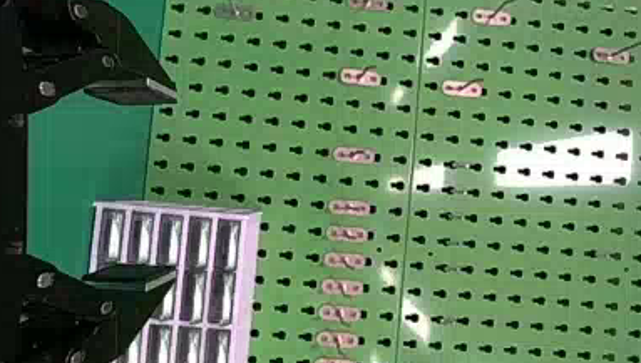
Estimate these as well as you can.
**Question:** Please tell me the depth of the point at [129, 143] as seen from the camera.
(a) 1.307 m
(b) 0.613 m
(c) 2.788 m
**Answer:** (b) 0.613 m

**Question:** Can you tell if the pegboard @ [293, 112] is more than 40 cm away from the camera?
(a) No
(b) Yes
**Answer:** (b) Yes

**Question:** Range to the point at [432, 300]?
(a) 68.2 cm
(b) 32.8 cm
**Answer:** (a) 68.2 cm

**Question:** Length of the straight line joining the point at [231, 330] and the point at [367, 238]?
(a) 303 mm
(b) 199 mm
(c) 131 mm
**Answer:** (a) 303 mm

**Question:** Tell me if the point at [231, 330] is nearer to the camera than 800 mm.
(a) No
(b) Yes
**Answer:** (b) Yes

